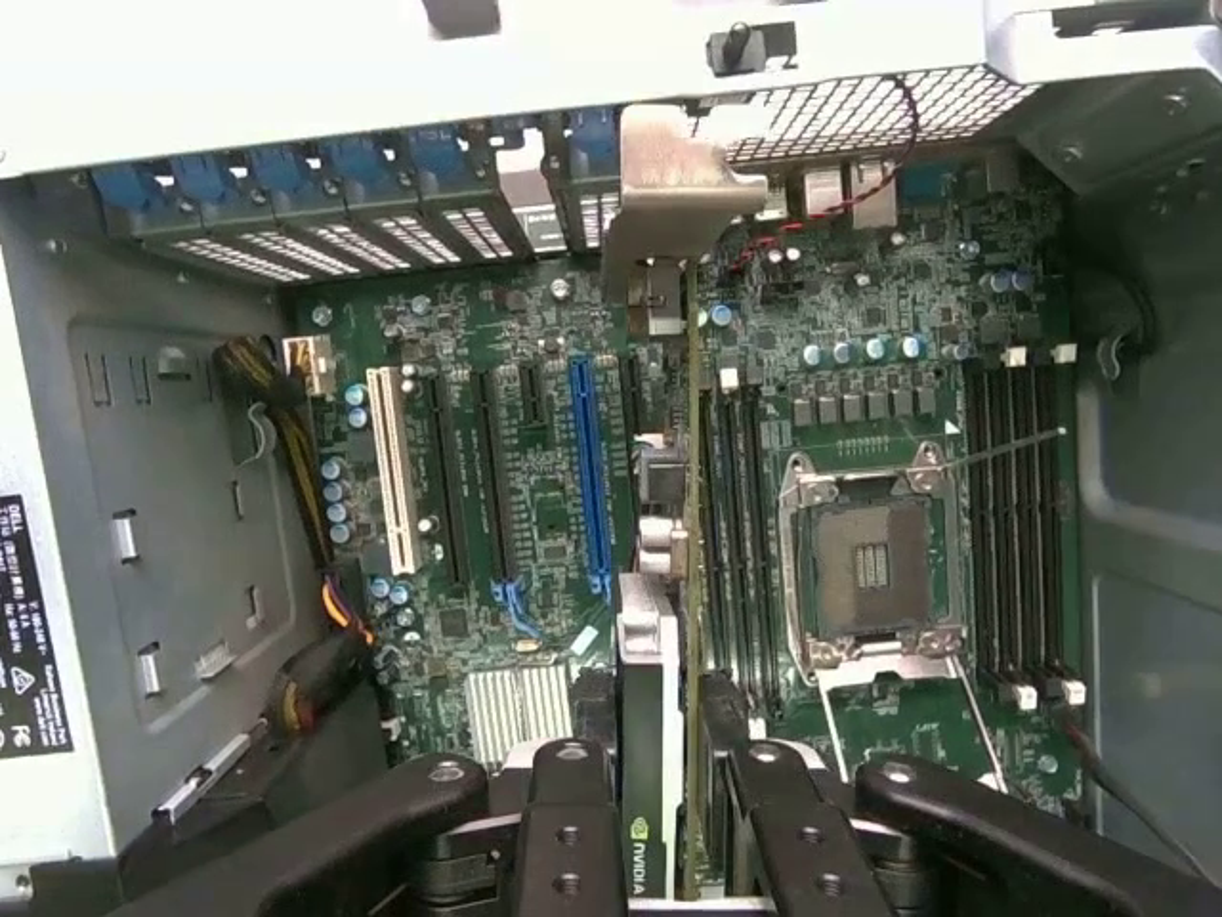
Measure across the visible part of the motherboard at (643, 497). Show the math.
Real size: about 31.8 cm
Edges: (327, 507), (1071, 485)
Apparent size = sqrt((1071 - 327)^2 + (507 - 485)^2) = 744 px
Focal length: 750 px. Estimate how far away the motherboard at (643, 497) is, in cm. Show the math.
Depth = focal length * real size / apparent size = 750 * 31.8 / 744 = 32.1 cm
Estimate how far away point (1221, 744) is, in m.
0.257
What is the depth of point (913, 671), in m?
0.317
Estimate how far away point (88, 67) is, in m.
0.162
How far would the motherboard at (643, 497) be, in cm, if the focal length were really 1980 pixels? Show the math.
Depth = focal length * real size / apparent size = 1980 * 31.8 / 744 = 84.6 cm
